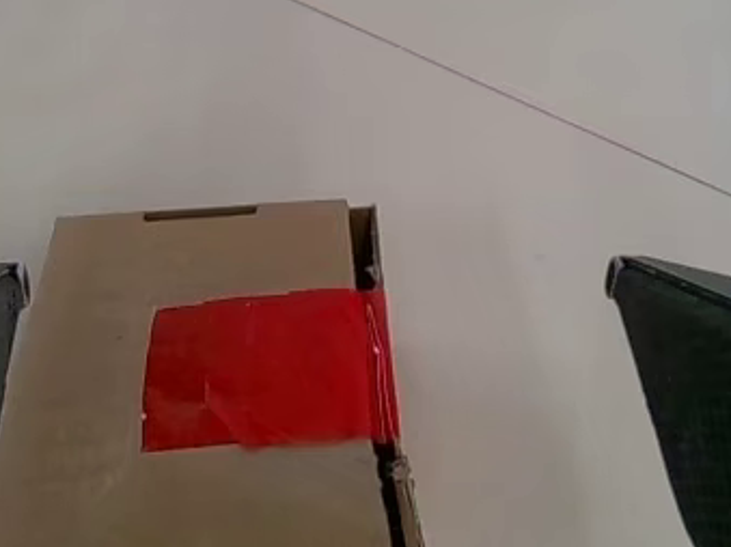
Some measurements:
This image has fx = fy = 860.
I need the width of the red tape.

Measured across, the red tape comes to 0.059m.

